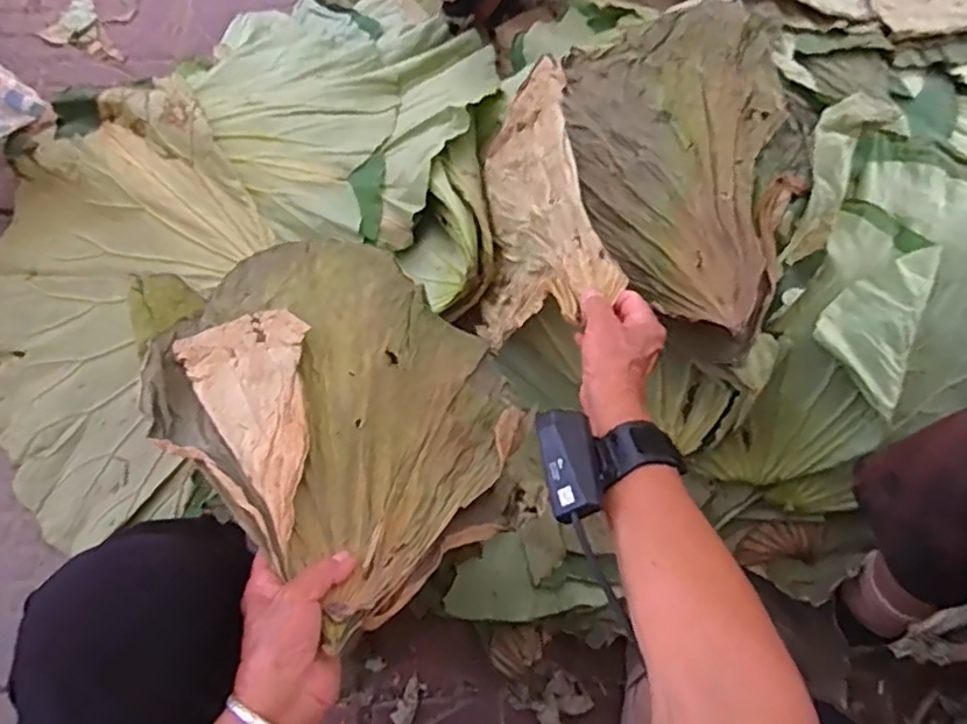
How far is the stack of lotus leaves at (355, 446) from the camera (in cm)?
55.9
